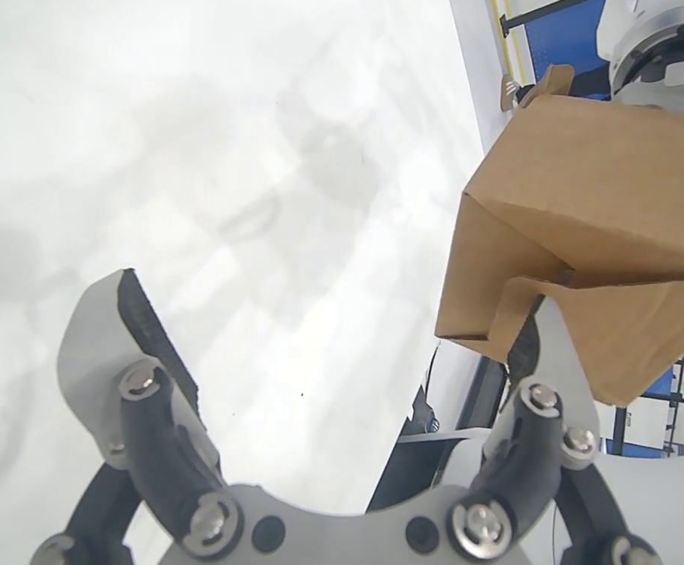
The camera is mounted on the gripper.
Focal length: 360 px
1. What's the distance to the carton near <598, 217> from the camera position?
0.103 metres
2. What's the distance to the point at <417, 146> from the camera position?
0.462 metres
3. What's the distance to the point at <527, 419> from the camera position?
0.076 metres
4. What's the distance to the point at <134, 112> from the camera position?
0.204 metres
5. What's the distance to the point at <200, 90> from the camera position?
0.234 metres
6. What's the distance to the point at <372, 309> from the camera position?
0.399 metres
